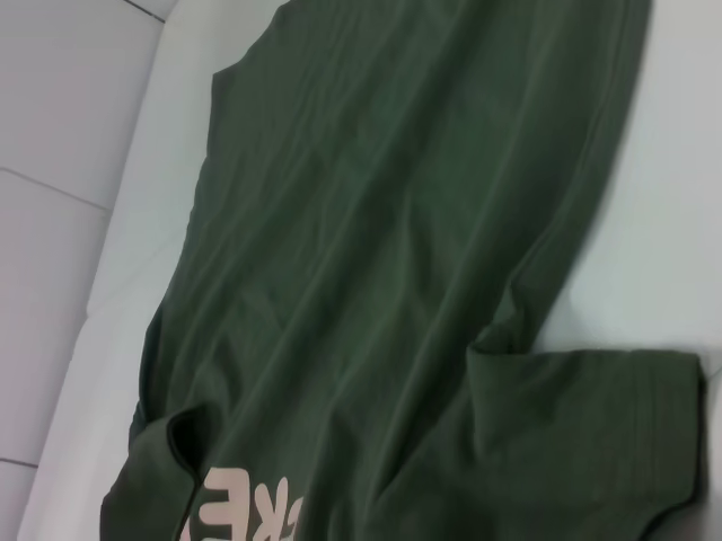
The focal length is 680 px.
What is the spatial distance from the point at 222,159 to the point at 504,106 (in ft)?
1.313

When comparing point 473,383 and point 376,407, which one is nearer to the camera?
point 473,383

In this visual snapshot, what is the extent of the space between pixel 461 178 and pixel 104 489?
47.3 centimetres

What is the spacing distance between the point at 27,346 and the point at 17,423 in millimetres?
105

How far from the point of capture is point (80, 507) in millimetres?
665

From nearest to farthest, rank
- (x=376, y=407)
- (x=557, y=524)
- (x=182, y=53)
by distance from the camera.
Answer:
(x=557, y=524), (x=376, y=407), (x=182, y=53)

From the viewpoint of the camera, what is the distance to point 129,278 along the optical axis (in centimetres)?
82.3

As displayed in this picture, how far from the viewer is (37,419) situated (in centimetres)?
91.4

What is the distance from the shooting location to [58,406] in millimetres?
903

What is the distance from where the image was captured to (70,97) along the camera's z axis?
3.611 feet

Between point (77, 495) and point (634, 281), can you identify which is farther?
point (77, 495)

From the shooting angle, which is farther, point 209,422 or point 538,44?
point 209,422

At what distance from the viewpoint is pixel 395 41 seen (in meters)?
0.455

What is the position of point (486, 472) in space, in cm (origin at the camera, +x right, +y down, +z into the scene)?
(4.5, 7.5, 25.8)

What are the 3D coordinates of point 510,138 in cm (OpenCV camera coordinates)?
(6.4, -6.1, 30.8)

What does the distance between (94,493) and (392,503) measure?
0.465 metres

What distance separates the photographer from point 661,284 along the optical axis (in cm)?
23.3

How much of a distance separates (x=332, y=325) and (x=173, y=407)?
0.713 feet

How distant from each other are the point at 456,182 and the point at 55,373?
793 mm

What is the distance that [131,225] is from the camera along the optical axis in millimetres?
916

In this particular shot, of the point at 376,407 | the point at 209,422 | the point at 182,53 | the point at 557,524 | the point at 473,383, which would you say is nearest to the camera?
the point at 557,524

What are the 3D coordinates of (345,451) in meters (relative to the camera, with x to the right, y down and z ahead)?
(-0.010, 0.082, 0.316)

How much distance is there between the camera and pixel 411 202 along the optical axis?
14.29 inches
